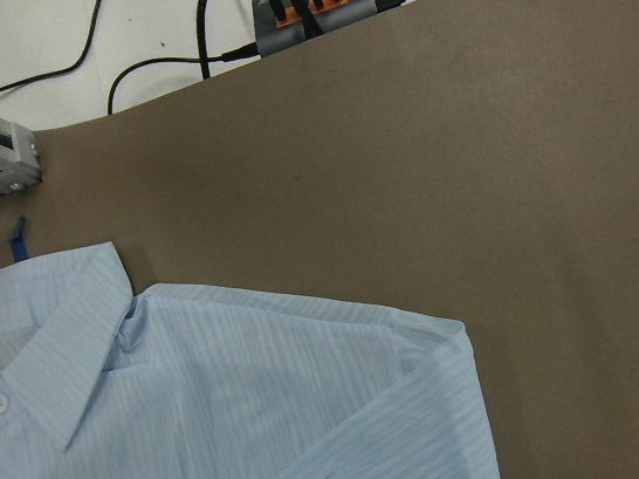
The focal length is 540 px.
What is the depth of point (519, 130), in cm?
29.8
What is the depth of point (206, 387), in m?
0.308
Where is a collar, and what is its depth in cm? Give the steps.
Position in the image: (53, 375)
Edge pixels: (64, 252), (70, 440)
Size in pixels = √((70 - 64)² + (440 - 252)²) = 188 px
Physical size ≈ 11.3 cm
Depth = focal length · physical size / size in pixels = 540 · 11.3 / 188 = 32.5 cm
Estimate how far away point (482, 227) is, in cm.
29.5
